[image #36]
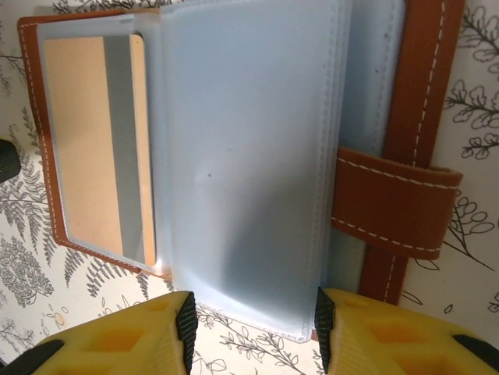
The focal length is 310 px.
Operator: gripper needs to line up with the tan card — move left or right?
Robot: left
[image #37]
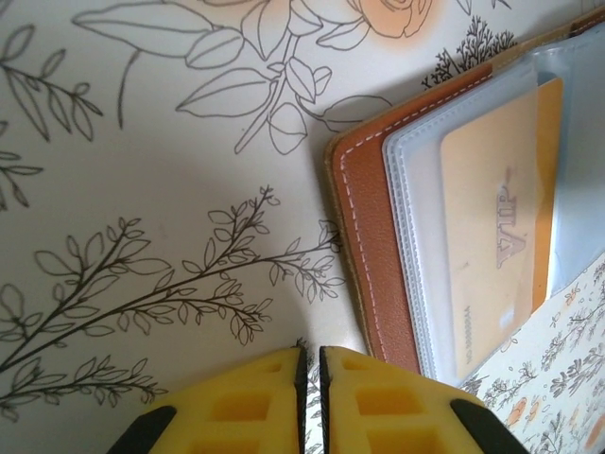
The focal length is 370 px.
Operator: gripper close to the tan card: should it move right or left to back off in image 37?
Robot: left
